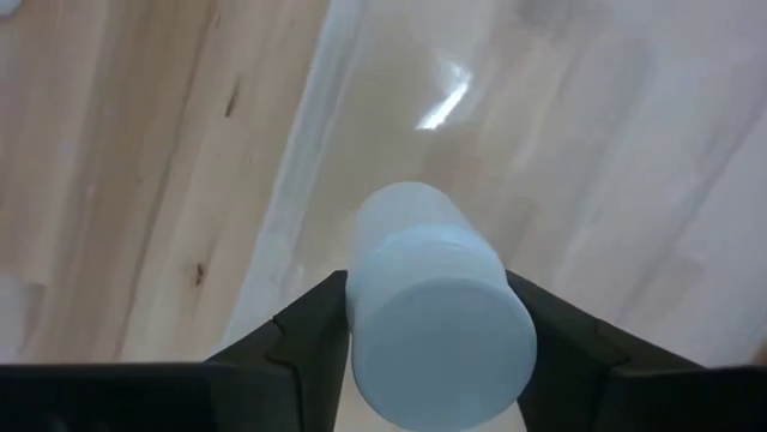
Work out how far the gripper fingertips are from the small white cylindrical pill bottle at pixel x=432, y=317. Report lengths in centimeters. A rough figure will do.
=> roughly 4 centimeters
